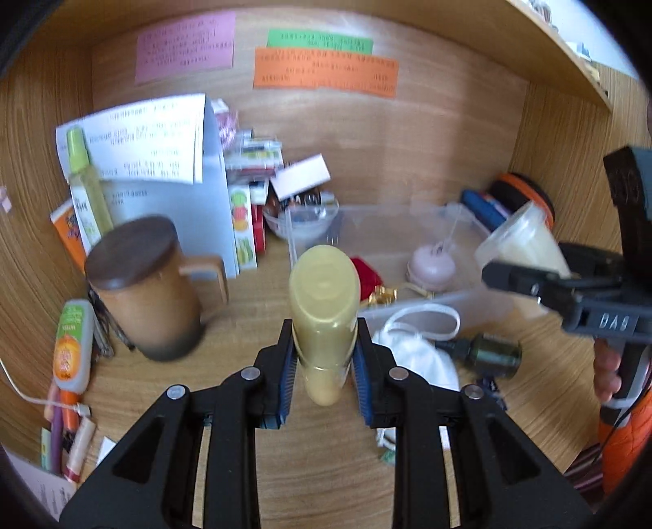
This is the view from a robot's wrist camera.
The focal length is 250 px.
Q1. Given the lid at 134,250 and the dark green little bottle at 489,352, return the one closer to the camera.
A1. the lid

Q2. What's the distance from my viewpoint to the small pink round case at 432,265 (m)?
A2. around 0.281 metres

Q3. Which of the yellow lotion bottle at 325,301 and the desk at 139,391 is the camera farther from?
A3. the desk

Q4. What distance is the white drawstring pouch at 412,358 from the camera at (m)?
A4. around 0.166 metres

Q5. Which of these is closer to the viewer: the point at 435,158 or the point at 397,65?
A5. the point at 397,65

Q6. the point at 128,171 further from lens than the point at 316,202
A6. no

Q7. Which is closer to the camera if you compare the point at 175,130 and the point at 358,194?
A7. the point at 175,130

